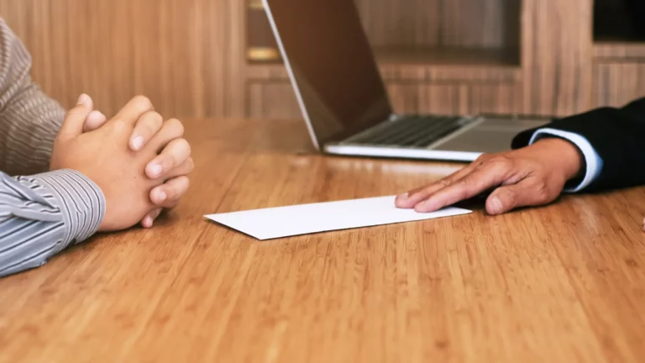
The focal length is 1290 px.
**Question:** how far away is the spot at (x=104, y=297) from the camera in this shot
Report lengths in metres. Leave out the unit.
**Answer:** 1.00

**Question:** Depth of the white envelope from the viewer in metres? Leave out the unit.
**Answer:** 1.21

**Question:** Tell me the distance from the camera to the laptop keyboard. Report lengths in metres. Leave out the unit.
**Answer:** 1.68

